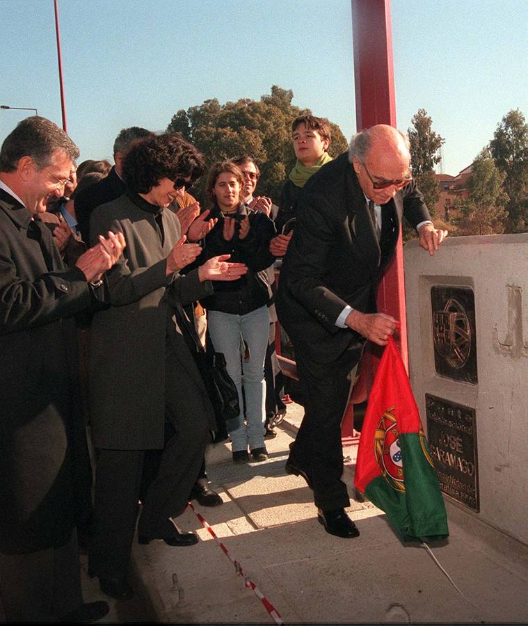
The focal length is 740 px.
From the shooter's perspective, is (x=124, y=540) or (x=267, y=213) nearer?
(x=124, y=540)

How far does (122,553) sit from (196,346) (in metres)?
0.99

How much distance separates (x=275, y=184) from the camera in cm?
3894

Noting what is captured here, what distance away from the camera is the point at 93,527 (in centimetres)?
327

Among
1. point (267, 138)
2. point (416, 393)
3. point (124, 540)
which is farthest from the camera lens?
point (267, 138)

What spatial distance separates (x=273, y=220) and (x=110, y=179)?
1449 millimetres

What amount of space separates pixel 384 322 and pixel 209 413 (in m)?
0.95

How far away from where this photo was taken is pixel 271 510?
4105mm

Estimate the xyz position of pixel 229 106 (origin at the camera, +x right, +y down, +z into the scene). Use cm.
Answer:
(-201, -1214, 4347)

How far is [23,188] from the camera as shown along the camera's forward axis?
105 inches

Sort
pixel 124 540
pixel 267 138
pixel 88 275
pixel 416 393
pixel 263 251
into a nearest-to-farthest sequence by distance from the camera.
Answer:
1. pixel 88 275
2. pixel 124 540
3. pixel 416 393
4. pixel 263 251
5. pixel 267 138

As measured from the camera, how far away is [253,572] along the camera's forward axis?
3.34 meters

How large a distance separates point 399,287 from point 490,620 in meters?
1.79

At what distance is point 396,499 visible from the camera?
3332 mm

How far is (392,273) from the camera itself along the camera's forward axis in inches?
161

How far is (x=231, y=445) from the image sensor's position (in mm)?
5273

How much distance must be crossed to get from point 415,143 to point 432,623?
214ft

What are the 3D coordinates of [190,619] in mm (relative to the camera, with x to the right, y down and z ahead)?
(-290, 1215, 2930)

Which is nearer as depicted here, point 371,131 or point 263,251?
point 371,131

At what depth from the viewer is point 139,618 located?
290 cm

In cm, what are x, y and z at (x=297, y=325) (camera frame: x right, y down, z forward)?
(17, 6, 372)

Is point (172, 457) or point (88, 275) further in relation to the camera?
point (172, 457)

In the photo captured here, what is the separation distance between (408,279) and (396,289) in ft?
0.51
